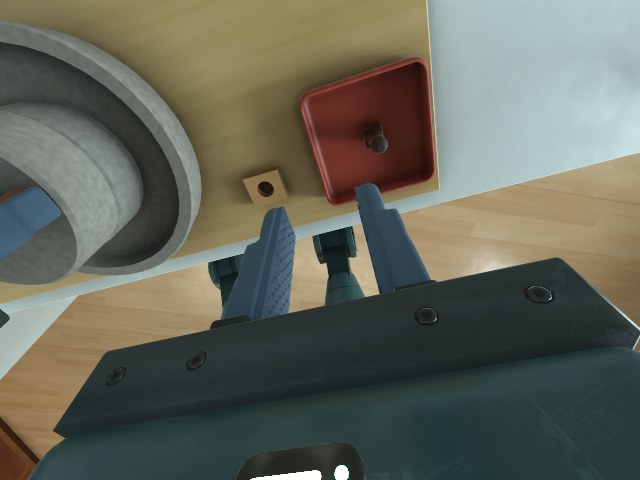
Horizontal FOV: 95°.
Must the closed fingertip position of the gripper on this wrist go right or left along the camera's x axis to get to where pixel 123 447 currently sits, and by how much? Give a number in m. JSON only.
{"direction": "left", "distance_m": 0.037}

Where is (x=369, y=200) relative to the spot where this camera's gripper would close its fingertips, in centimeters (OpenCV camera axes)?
(2.0, -0.3, -2.5)

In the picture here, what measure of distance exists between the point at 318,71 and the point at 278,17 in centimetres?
4.9

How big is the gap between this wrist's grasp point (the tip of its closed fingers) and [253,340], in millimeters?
96

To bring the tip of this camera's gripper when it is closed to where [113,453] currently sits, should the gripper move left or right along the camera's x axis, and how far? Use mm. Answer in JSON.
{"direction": "left", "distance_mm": 39}

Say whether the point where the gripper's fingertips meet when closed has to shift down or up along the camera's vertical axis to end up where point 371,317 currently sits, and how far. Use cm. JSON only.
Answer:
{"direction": "down", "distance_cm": 3.0}

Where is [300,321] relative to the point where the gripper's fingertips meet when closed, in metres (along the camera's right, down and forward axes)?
(-0.006, 0.032, -0.086)

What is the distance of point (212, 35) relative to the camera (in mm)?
240

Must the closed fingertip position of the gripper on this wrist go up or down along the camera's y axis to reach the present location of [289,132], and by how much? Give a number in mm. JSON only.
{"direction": "up", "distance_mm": 90}

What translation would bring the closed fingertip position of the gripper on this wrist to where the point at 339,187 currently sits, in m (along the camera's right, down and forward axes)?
(0.019, -0.042, 0.162)

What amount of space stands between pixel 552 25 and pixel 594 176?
4.086 feet

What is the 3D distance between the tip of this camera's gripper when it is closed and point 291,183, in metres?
0.172

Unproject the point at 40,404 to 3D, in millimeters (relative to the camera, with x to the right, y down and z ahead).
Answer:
(-1952, 1149, 2044)

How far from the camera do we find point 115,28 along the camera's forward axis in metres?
0.236

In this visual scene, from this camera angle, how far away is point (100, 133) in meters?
0.244

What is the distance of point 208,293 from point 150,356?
4.939 ft

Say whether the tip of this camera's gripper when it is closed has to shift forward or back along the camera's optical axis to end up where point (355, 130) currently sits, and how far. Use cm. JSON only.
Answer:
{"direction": "forward", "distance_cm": 12.9}

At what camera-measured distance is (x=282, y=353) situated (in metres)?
0.060

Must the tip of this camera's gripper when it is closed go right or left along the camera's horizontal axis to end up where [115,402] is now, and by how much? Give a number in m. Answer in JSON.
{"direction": "left", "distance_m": 0.045}

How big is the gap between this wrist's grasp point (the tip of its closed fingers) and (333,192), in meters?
0.169
